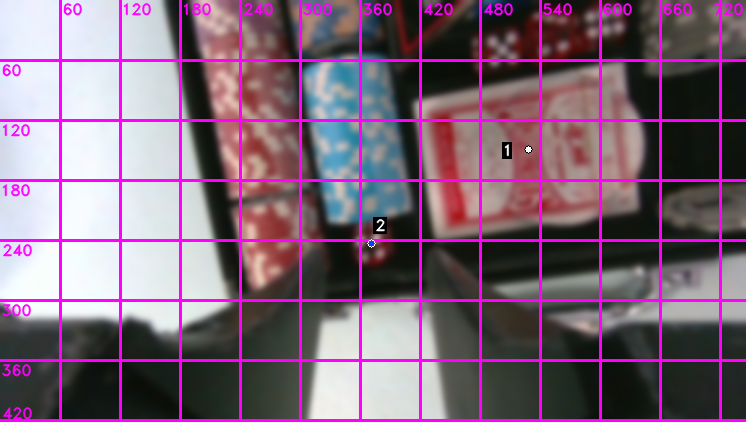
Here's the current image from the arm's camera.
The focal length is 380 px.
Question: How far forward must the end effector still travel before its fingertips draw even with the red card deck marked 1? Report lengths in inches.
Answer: 1.7in

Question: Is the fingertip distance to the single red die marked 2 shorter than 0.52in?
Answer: No

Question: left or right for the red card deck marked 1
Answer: Right

